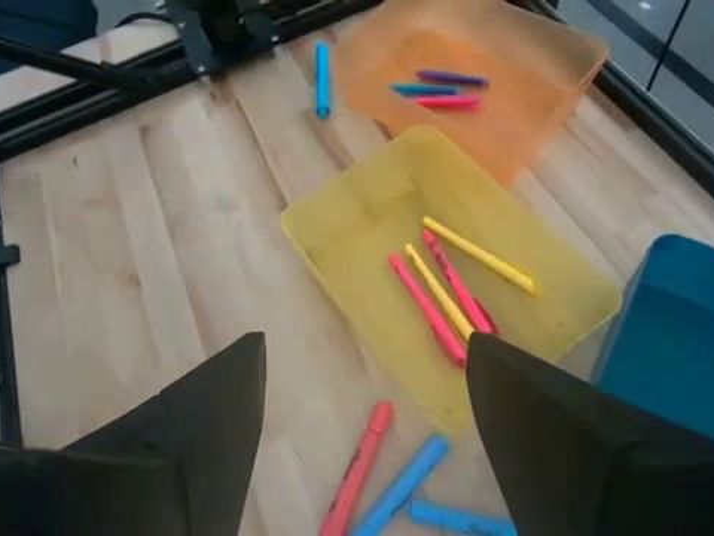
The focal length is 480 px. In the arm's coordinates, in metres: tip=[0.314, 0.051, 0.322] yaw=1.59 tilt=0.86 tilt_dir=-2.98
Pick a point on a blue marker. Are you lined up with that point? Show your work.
Blue marker: pixel (433, 451)
Where the gripper would land if lowered vertically: (405, 479)
Gap right in the picture ≈ 0.024 m
Gap up in the picture ≈ 0.021 m
Picture right, in the arm's axes = (cos(yaw), sin(yaw)) = (cos(1.59), sin(1.59)) = (-0.019, 1.000)
Picture up, in the arm's axes = (-sin(yaw), cos(yaw)) = (-1.000, -0.019)
Move = gap right × picture right + gap up × picture up = 0.024 × (-0.019, 1.000) + 0.021 × (-1.000, -0.019) = (-0.021, 0.024) m
Target = tip + move = (0.314, 0.051) + (-0.021, 0.024) = (0.293, 0.075) m
Length of the move = √((-0.021)² + 0.024²) = 0.032 m
Lined up (within 0.02 m)? 0.032 ≥ 0.02, so no
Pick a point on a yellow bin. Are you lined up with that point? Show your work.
Yellow bin: pixel (353, 224)
Where the gripper would land if lowered vertically: (405, 479)
Gap right in the picture ≈ -0.036 m
Gap up in the picture ≈ 0.259 m
Picture right, in the arm's axes = (cos(yaw), sin(yaw)) = (cos(1.59), sin(1.59)) = (-0.019, 1.000)
Picture up, in the arm's axes = (-sin(yaw), cos(yaw)) = (-1.000, -0.019)
Move = gap right × picture right + gap up × picture up = -0.036 × (-0.019, 1.000) + 0.259 × (-1.000, -0.019) = (-0.258, -0.041) m
Target = tip + move = (0.314, 0.051) + (-0.258, -0.041) = (0.056, 0.010) m
Length of the move = √((-0.258)² + (-0.041)²) = 0.261 m
Lined up (within 0.02 m)? 0.261 ≥ 0.02, so no
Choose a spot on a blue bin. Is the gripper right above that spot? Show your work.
Blue bin: pixel (701, 362)
Where the gripper would land if lowered vertically: (405, 479)
Gap right in the picture ≈ 0.260 m
Gap up in the picture ≈ 0.089 m
Picture right, in the arm's axes = (cos(yaw), sin(yaw)) = (cos(1.59), sin(1.59)) = (-0.019, 1.000)
Picture up, in the arm's axes = (-sin(yaw), cos(yaw)) = (-1.000, -0.019)
Move = gap right × picture right + gap up × picture up = 0.260 × (-0.019, 1.000) + 0.089 × (-1.000, -0.019) = (-0.094, 0.258) m
Target = tip + move = (0.314, 0.051) + (-0.094, 0.258) = (0.220, 0.309) m
Length of the move = √((-0.094)² + 0.258²) = 0.275 m
Lined up (within 0.02 m)? 0.275 ≥ 0.02, so no
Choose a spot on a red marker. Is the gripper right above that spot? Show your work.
Red marker: pixel (383, 411)
Where the gripper would land if lowered vertically: (405, 479)
Gap right in the picture ≈ -0.015 m
Gap up in the picture ≈ 0.055 m
Picture right, in the arm's axes = (cos(yaw), sin(yaw)) = (cos(1.59), sin(1.59)) = (-0.019, 1.000)
Picture up, in the arm's axes = (-sin(yaw), cos(yaw)) = (-1.000, -0.019)
Move = gap right × picture right + gap up × picture up = -0.015 × (-0.019, 1.000) + 0.055 × (-1.000, -0.019) = (-0.055, -0.016) m
Target = tip + move = (0.314, 0.051) + (-0.055, -0.016) = (0.259, 0.035) m
Length of the move = √((-0.055)² + (-0.016)²) = 0.057 m
Lined up (within 0.02 m)? 0.057 ≥ 0.02, so no
